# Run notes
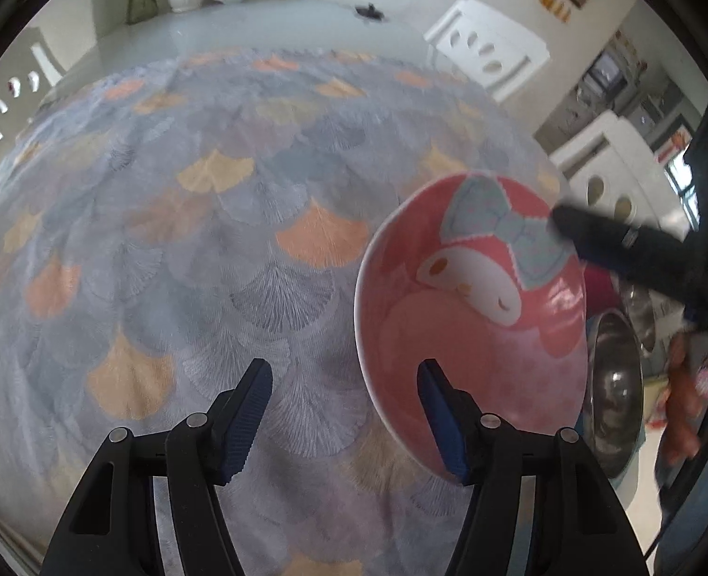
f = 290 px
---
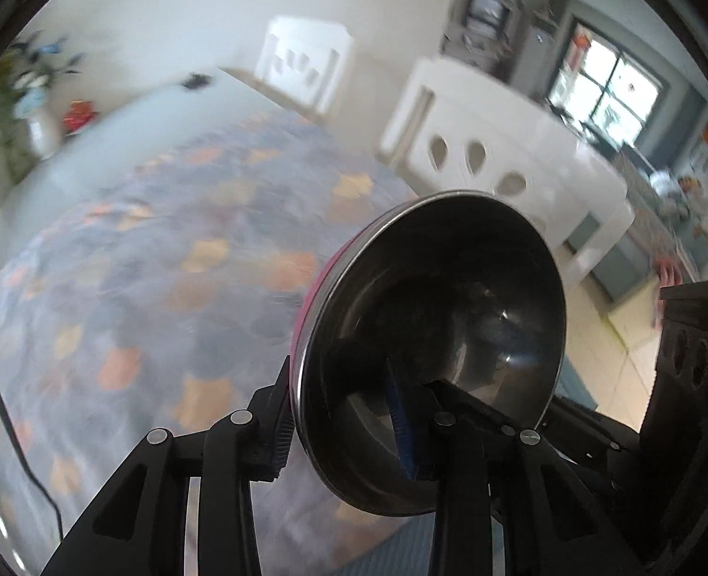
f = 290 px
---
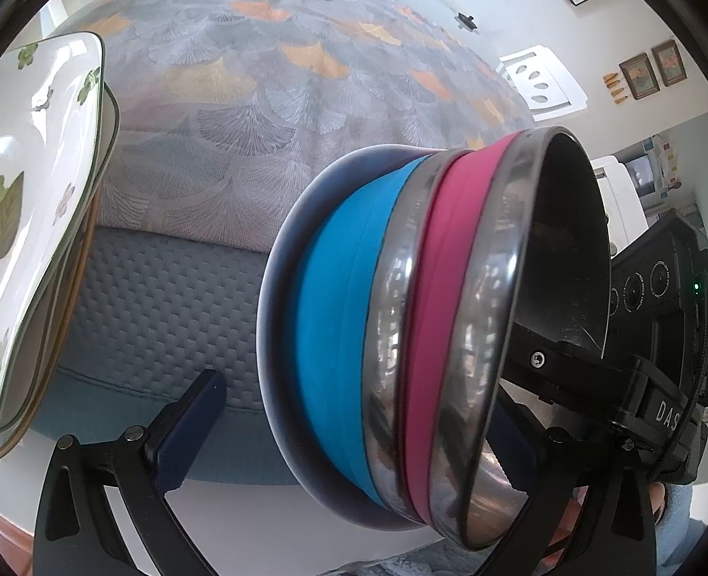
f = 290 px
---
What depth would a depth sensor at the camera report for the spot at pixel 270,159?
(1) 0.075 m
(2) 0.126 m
(2) 0.126 m
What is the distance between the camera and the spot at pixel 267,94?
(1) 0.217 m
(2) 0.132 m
(2) 0.132 m
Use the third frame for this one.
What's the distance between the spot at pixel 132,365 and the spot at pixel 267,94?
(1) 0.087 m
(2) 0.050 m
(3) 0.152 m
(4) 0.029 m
(3) 0.152 m
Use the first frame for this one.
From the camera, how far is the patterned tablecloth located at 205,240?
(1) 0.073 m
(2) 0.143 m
(2) 0.143 m
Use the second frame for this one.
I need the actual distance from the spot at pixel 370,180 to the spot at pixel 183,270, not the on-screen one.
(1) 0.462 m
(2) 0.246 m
(2) 0.246 m
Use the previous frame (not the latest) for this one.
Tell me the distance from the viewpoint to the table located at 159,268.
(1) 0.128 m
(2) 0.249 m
(2) 0.249 m
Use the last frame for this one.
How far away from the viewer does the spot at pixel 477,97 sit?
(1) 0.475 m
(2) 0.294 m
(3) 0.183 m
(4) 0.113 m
(2) 0.294 m
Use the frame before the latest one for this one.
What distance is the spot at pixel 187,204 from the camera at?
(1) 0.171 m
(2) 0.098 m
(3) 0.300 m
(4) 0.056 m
(3) 0.300 m
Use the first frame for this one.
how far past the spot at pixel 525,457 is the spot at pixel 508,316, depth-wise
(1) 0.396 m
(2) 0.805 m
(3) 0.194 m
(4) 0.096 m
(4) 0.096 m
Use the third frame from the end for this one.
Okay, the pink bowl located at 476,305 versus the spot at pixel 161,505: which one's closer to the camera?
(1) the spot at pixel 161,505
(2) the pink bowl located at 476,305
(1) the spot at pixel 161,505
